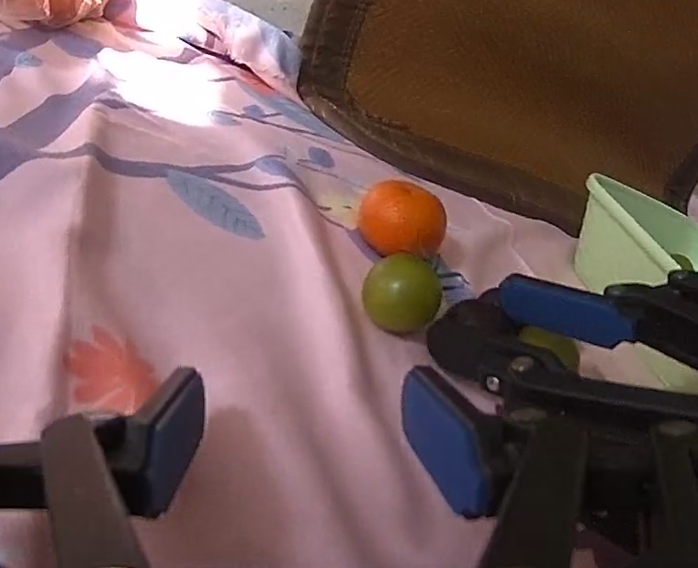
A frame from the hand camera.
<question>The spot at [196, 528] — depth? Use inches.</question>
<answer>Approximately 5.7in.</answer>
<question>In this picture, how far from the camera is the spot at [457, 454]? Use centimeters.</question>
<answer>Close to 11.4cm.</answer>
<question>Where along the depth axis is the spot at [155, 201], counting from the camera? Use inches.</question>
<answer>The camera is 9.3in from the spot at [155, 201].</answer>
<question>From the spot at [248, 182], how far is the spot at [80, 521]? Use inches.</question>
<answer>~8.7in</answer>
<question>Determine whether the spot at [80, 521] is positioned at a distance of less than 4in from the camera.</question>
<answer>Yes</answer>
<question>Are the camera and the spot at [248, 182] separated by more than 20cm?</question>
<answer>Yes</answer>
